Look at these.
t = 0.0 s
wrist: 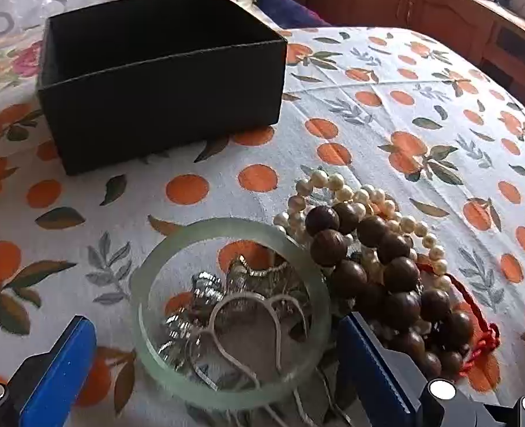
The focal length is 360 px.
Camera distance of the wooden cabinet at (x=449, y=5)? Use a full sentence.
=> The camera sees the wooden cabinet at (x=449, y=5) at a depth of 103.9 centimeters.
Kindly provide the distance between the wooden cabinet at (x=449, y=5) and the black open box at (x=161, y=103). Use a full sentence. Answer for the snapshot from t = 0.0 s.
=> The actual distance between the wooden cabinet at (x=449, y=5) and the black open box at (x=161, y=103) is close to 137.9 centimeters.
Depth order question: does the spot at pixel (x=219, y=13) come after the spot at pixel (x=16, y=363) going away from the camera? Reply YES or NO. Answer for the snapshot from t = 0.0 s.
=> YES
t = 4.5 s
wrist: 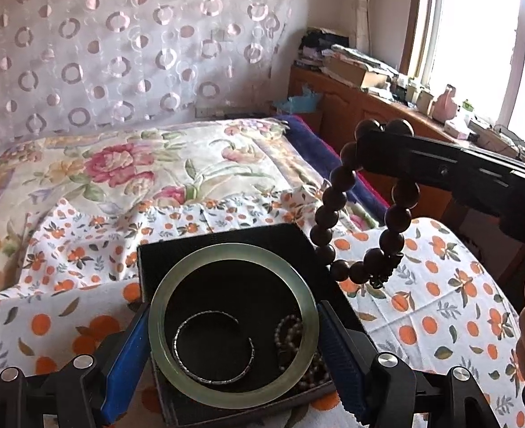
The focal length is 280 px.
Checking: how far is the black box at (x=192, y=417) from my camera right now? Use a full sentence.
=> Looking through the camera, the black box at (x=192, y=417) is about 13.3 centimeters away.
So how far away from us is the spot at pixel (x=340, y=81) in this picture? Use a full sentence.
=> Measured from the camera, the spot at pixel (x=340, y=81) is 161.1 centimeters away.
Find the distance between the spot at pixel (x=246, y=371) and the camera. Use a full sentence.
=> The photo places the spot at pixel (x=246, y=371) at a depth of 16.4 centimeters.
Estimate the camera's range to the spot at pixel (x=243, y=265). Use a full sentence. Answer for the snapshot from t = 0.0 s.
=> Along the camera's viewing axis, the spot at pixel (x=243, y=265) is 12.8 centimeters out.
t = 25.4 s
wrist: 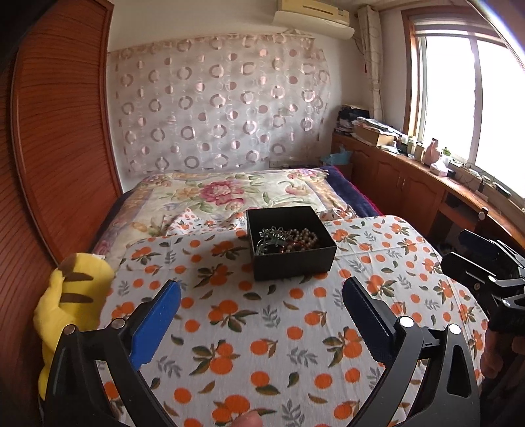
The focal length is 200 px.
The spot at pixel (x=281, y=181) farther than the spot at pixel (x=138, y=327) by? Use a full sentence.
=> Compared with the spot at pixel (x=138, y=327), the spot at pixel (x=281, y=181) is farther from the lens by 122.5 centimeters.
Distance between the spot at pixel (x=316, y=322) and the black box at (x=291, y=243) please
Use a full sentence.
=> The spot at pixel (x=316, y=322) and the black box at (x=291, y=243) are 14.4 centimeters apart.
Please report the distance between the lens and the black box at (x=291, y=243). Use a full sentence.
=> Along the camera's viewing axis, the black box at (x=291, y=243) is 34.3 centimeters out.
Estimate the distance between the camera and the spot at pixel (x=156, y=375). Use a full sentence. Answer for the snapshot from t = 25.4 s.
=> The photo places the spot at pixel (x=156, y=375) at a depth of 16.8 centimeters.
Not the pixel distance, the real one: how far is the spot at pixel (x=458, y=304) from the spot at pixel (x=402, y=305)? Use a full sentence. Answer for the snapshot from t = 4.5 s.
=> The estimated distance from the spot at pixel (x=402, y=305) to the spot at pixel (x=458, y=304) is 8.9 centimeters.
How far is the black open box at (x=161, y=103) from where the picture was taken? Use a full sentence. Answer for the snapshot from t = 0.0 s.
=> Looking through the camera, the black open box at (x=161, y=103) is about 16.4 centimeters away.
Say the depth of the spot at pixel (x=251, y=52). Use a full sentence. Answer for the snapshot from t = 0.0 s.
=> Measured from the camera, the spot at pixel (x=251, y=52) is 16.4 centimeters away.
